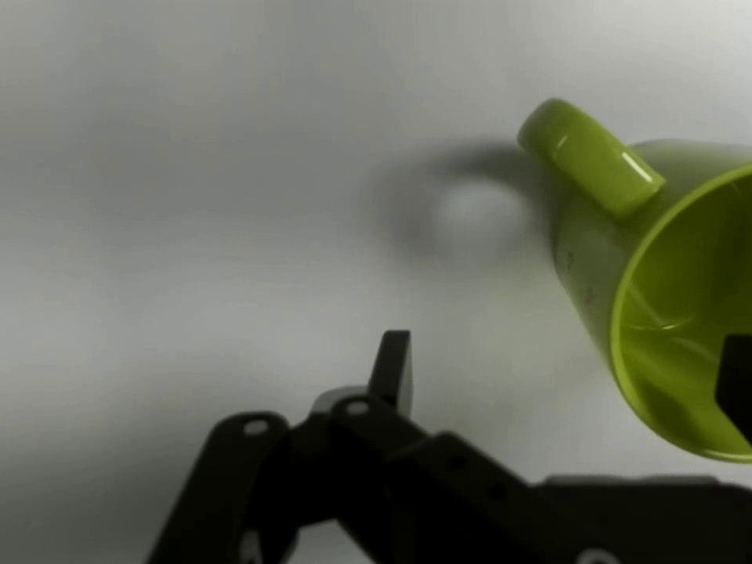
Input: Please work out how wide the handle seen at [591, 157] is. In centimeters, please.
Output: About 1.7 centimeters
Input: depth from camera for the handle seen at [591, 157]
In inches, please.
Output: About 6.5 inches
